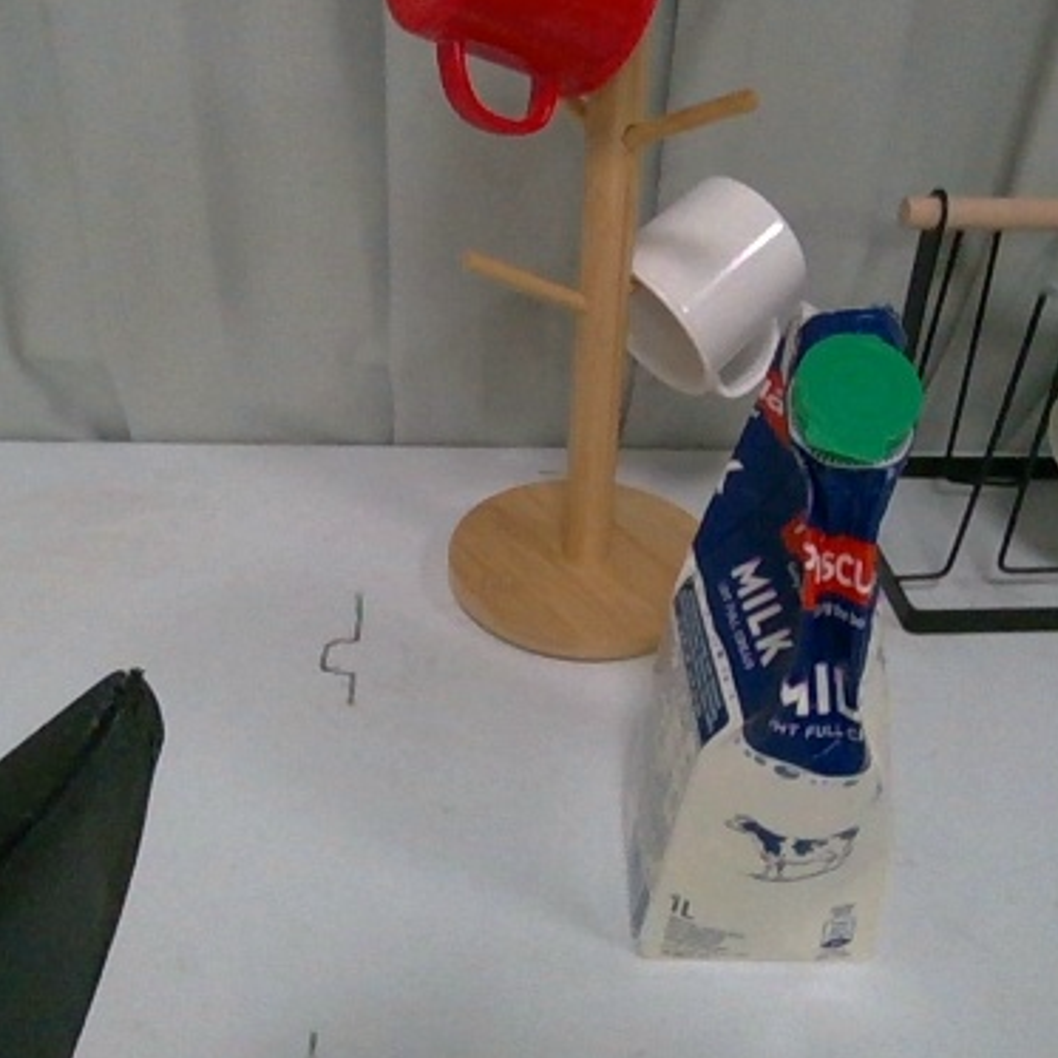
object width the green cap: 3.0 centimetres
